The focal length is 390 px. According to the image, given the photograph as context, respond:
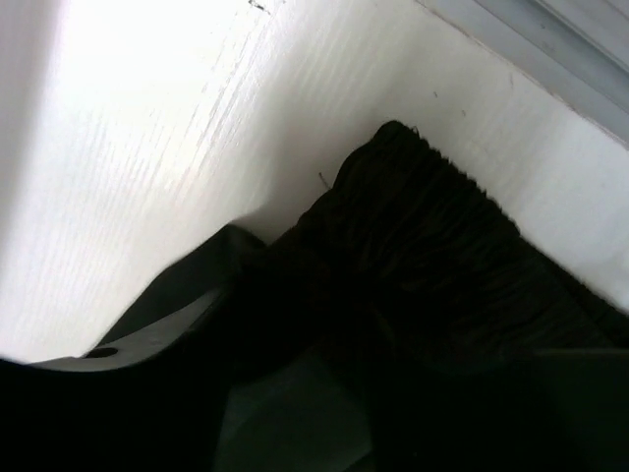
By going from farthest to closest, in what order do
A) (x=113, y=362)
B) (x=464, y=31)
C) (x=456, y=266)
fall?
(x=456, y=266)
(x=464, y=31)
(x=113, y=362)

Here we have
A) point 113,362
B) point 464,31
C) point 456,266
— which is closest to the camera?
point 113,362

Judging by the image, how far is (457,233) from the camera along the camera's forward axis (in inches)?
5.03

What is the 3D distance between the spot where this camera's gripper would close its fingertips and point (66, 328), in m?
0.103

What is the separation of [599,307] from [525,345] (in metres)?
0.035

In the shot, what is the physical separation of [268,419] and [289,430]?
1.0cm

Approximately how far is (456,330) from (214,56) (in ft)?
0.387

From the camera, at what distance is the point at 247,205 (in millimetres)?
134

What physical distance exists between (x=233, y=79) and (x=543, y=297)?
12.8 centimetres

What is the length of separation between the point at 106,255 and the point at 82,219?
0.016 meters

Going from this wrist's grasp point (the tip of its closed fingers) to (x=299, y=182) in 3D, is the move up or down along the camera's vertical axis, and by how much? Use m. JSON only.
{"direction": "up", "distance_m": 0.037}

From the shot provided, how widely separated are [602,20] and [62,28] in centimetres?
16.2

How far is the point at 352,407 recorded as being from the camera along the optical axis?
0.146 meters

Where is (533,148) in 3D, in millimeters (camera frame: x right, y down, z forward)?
(71, -30, 123)

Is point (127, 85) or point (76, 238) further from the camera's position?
point (76, 238)

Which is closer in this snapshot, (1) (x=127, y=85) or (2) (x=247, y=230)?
(1) (x=127, y=85)

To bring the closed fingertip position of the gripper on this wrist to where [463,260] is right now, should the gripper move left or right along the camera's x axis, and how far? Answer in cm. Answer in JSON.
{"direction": "right", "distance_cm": 5.7}

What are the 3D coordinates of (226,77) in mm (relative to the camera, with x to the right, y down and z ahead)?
(-26, -48, 113)

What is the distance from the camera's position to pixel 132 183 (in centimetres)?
13.0

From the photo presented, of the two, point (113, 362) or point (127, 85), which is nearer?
point (113, 362)

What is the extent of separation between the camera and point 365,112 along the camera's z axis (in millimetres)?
118

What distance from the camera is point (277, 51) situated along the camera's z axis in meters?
0.109

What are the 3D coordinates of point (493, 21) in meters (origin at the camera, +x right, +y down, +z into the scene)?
(0.054, -0.066, 0.115)

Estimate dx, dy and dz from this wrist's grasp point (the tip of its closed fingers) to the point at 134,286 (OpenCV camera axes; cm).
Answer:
(-6.5, 0.1, 0.2)

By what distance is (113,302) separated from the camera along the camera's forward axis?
0.156m

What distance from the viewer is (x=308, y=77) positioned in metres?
0.113

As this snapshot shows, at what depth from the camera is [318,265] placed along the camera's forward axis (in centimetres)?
12.6
